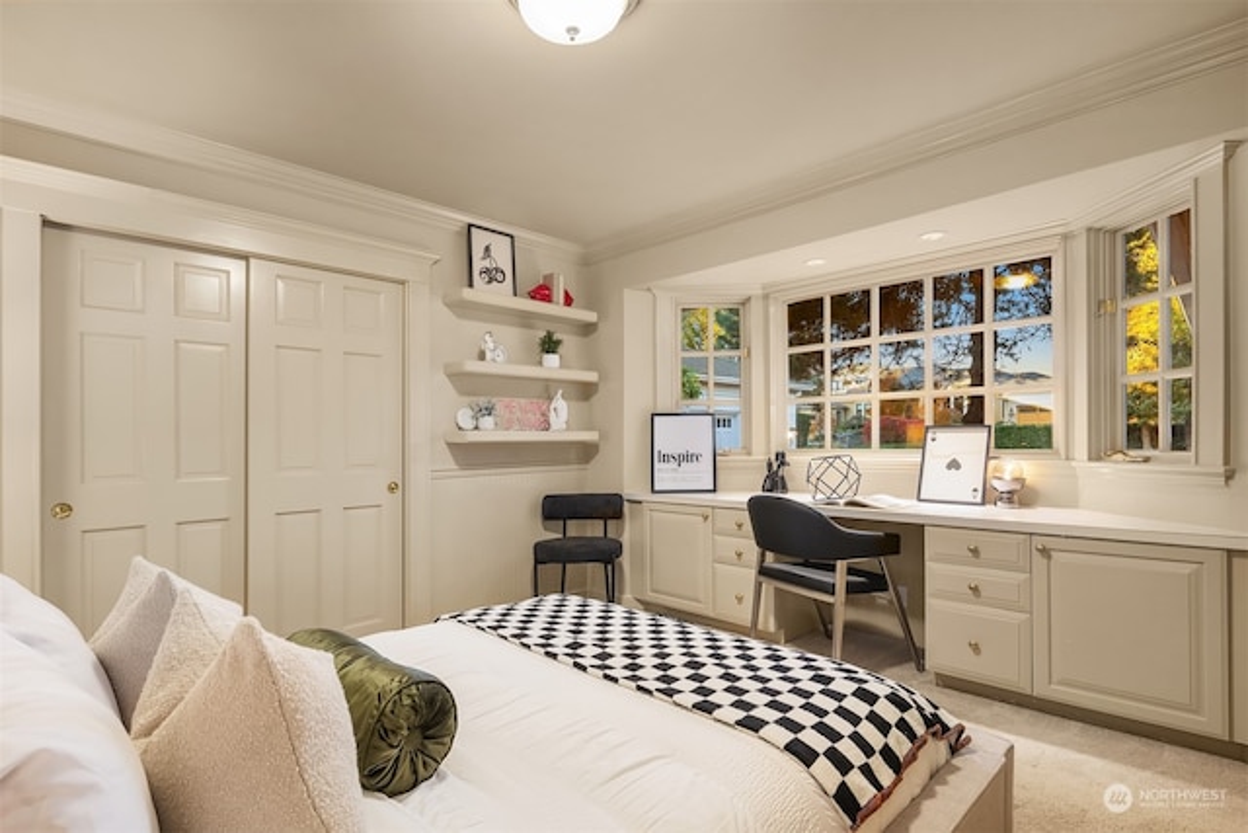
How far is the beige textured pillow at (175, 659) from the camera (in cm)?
111.1
